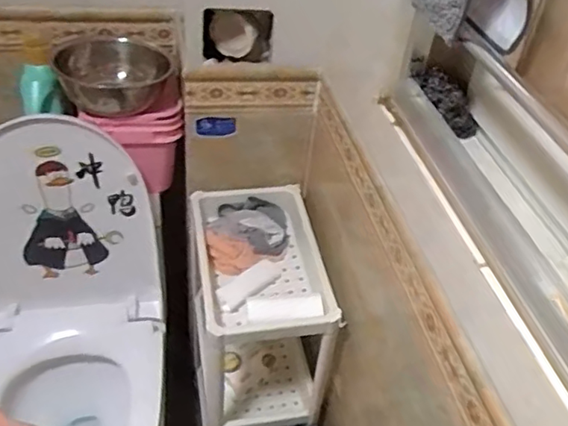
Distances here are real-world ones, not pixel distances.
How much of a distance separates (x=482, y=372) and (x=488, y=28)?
1.247 ft

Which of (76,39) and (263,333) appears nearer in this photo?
(263,333)

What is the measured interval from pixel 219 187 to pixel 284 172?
0.457 ft

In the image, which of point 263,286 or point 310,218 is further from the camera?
point 310,218

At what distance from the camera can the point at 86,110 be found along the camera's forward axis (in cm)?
112.9

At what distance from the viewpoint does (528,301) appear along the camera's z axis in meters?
0.553

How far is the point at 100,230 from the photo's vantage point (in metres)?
1.271

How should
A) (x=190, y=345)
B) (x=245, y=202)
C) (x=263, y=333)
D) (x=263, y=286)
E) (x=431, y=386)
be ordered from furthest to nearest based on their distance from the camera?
(x=190, y=345) > (x=245, y=202) > (x=263, y=286) > (x=263, y=333) > (x=431, y=386)

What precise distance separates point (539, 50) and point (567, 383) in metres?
0.390

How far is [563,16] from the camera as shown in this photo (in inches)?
25.95

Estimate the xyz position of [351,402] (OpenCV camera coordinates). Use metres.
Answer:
(0.124, 0.351, 1.103)

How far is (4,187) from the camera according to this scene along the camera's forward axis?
1180 mm

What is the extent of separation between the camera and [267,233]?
118.1 cm

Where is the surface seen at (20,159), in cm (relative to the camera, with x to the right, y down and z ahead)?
(-51.1, -10.4, 114.9)

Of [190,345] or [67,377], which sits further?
[190,345]

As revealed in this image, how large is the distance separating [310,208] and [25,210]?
590 mm

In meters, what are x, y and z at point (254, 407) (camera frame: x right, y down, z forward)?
(-0.064, 0.417, 1.278)

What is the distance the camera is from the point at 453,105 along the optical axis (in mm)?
742

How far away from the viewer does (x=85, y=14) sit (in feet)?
3.950

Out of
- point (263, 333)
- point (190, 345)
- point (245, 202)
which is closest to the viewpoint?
point (263, 333)

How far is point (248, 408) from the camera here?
127.7 centimetres

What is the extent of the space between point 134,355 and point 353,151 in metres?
0.714

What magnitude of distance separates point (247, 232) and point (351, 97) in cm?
38.0
